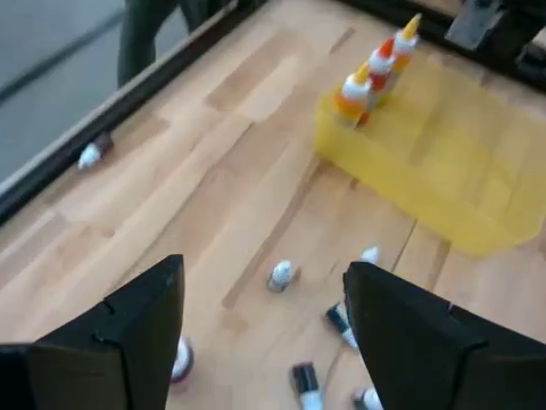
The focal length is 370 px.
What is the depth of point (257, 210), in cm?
41.2
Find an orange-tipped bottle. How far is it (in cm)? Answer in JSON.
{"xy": [352, 96], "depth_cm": 39.0}
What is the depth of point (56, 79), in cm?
166.8
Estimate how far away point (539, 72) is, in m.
0.557
